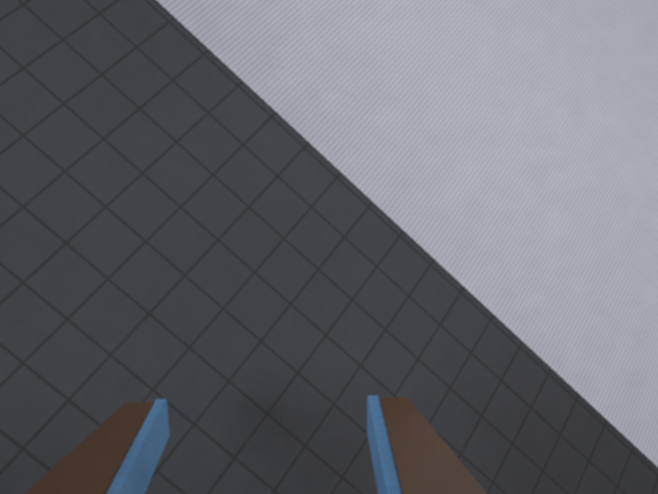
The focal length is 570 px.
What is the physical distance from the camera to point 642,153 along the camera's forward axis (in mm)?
1627

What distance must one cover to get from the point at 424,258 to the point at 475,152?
1275 millimetres

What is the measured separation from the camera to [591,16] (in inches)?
66.67

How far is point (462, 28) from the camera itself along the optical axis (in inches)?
58.53

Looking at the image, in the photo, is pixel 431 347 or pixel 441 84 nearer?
pixel 431 347

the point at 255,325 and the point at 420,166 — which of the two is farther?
the point at 420,166

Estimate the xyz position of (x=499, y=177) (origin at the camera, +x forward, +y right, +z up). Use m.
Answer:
(1.408, 0.423, 0.172)

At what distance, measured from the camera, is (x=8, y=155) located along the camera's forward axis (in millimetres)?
151

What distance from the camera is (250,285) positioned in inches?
6.56

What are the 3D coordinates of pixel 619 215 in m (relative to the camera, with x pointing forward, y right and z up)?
(1.531, 0.785, 0.085)

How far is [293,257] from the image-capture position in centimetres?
17.4

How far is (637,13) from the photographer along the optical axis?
1.780m

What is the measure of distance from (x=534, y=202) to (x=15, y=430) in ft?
4.702

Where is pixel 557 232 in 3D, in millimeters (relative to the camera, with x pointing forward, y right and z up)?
(1435, 579, 37)

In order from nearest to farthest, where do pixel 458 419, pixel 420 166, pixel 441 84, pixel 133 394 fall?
pixel 133 394 → pixel 458 419 → pixel 420 166 → pixel 441 84

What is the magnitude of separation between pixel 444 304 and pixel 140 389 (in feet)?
0.324

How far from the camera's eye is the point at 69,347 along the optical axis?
0.145 meters

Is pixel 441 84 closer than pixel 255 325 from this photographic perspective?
No

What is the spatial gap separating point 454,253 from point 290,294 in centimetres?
117.2

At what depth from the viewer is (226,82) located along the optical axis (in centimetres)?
18.0

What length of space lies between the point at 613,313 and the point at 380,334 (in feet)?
4.754

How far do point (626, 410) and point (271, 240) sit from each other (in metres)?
1.465

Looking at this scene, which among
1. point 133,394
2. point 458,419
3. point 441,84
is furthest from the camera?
point 441,84
